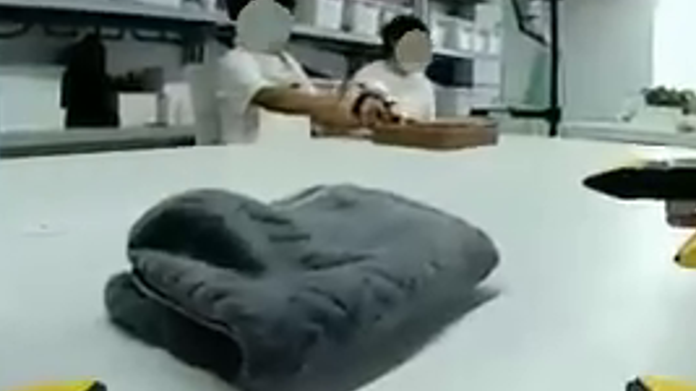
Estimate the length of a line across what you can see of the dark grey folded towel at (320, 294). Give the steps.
Real size ≈ 19.3 cm
Endpoints: (143, 214), (423, 341)
Size in the image = sqrt((423 - 143)^2 + (341 - 214)^2) = 307 px
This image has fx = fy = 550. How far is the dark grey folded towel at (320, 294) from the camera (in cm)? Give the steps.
Depth = focal length * real size / size in the image = 550 * 19.3 / 307 = 34.6 cm
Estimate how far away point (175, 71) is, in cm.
303.9
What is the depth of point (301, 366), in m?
0.244
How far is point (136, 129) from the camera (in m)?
2.451
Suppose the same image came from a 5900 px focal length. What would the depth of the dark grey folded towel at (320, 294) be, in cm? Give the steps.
Depth = focal length * real size / size in the image = 5900 * 19.3 / 307 = 370.9 cm
